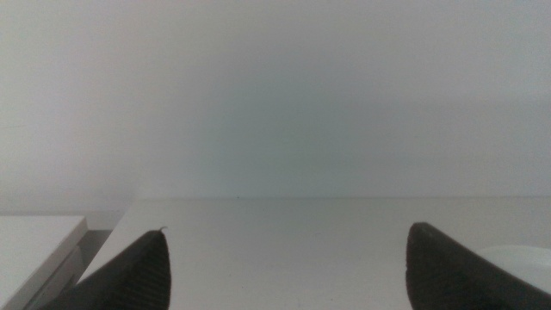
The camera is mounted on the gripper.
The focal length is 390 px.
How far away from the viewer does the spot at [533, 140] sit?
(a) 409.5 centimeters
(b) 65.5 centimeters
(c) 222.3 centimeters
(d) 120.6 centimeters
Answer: (b)
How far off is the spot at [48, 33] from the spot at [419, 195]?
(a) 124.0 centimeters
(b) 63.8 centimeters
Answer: (b)
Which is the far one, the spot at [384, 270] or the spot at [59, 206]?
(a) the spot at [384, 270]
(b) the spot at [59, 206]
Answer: (b)
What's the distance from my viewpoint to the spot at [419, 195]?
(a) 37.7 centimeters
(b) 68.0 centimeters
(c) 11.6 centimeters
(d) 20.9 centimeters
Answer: (b)
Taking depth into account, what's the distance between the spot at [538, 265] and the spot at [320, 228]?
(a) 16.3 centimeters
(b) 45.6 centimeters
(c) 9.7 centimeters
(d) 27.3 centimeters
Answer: (d)
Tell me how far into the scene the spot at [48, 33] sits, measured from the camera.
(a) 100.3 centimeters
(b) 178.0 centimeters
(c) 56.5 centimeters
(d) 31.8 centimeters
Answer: (c)
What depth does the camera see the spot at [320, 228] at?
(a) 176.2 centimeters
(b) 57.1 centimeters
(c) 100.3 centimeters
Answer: (b)
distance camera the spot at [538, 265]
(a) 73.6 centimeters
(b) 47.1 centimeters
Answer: (b)
